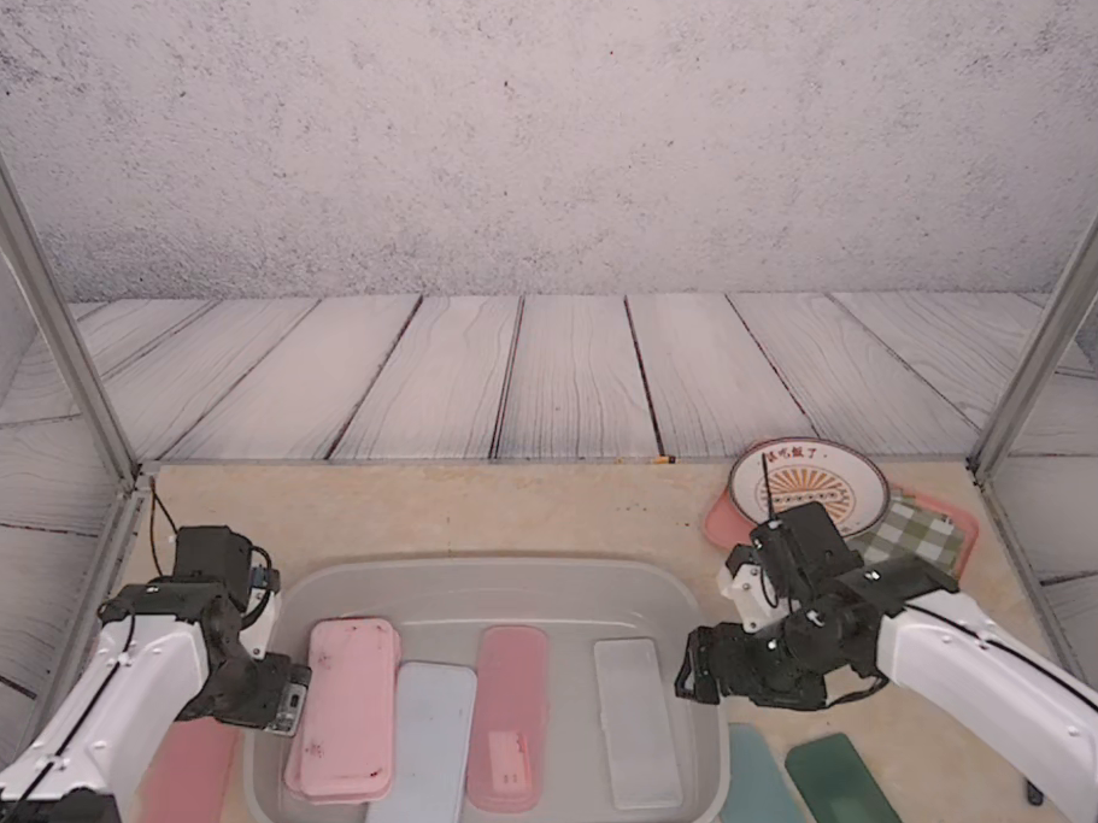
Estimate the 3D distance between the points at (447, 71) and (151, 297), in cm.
44.2
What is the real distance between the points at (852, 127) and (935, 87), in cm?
8.2
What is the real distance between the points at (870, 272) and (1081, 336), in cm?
26.3
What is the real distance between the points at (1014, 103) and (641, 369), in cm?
47.3
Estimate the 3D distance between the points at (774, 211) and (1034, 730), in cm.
67.6
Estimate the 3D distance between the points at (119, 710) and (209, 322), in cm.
69.0
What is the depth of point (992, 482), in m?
1.264
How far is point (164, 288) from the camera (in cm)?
106.7
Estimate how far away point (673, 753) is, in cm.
93.7
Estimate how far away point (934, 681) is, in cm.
57.8
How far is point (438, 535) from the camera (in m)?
1.165
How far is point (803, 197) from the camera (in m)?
0.988
